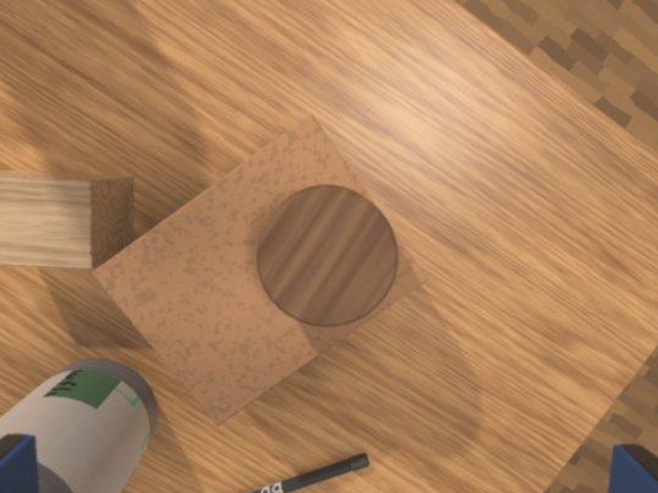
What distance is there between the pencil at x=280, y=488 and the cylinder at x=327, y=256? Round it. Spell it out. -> seventeen centimetres
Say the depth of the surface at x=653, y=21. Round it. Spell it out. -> one hundred seven centimetres
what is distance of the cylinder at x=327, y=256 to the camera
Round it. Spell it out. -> seventeen centimetres
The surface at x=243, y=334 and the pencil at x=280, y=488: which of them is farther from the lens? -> the pencil at x=280, y=488
